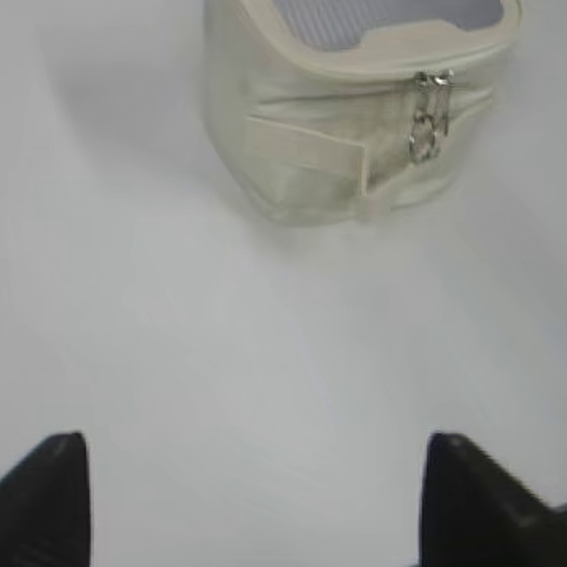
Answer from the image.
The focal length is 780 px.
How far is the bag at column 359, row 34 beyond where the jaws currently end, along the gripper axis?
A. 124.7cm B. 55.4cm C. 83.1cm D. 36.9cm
D
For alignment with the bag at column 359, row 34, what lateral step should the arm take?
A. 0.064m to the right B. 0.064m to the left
A
